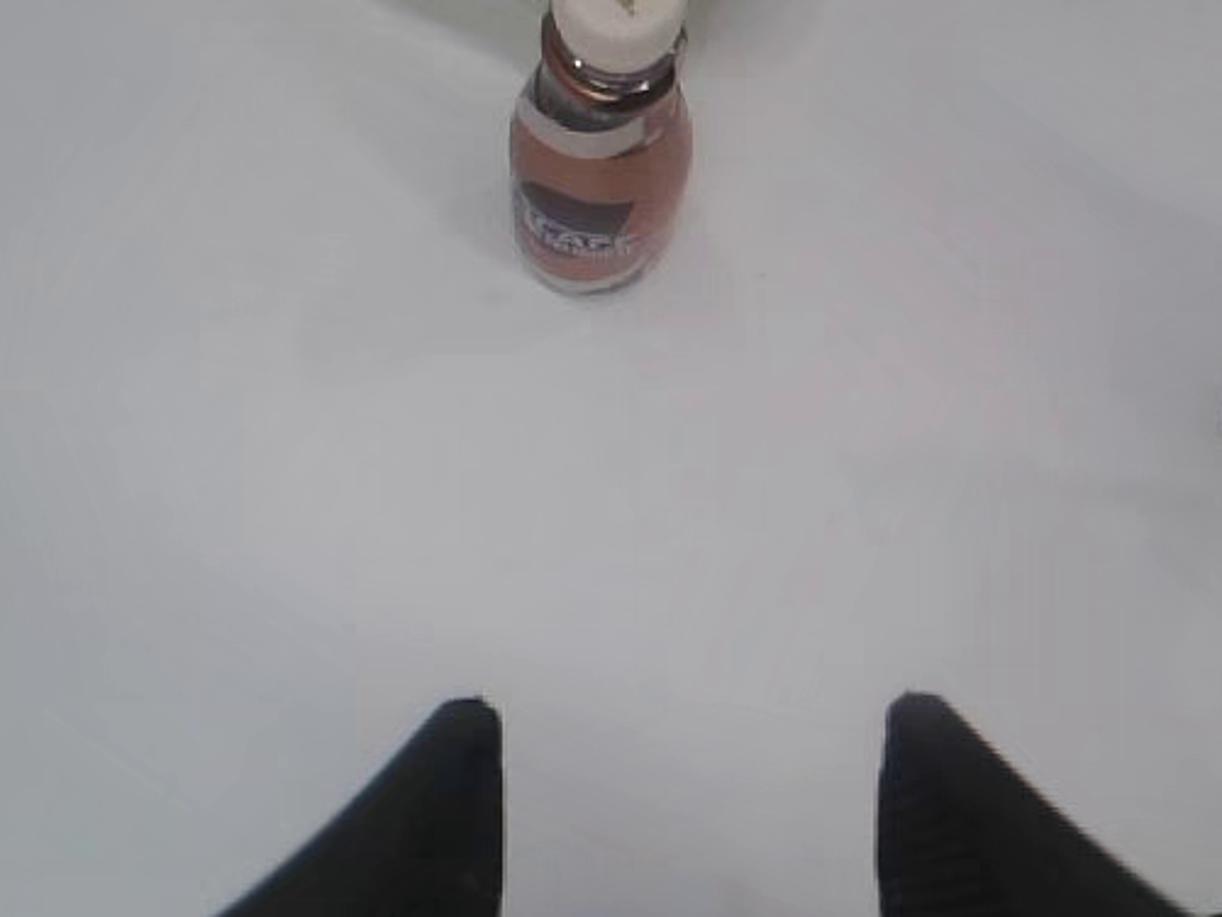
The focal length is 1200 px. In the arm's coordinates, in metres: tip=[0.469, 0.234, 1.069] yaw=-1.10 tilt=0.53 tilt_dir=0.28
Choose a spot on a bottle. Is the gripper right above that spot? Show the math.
Bottle: at (601, 123)
Going straight down, the gripper lands at: (577, 691)
Error right in the image ≈ -0.002 m
Error up in the image ≈ 0.153 m
Image right, in the arm's axes = (cos(yaw), sin(yaw)) = (cos(-1.10), sin(-1.10)) = (0.454, -0.891)
Image up, in the arm's axes = (-sin(yaw), cos(yaw)) = (0.891, 0.454)
Move = error right × image right + error up × image up = -0.002 × (0.454, -0.891) + 0.153 × (0.891, 0.454) = (0.135, 0.071) m
New position = tip + move = (0.469, 0.234) + (0.135, 0.071) = (0.604, 0.305) m
Distance to move = √(0.135² + 0.071²) = 0.153 m
Lined up (within 0.02 m)? 0.153 ≥ 0.02, so no
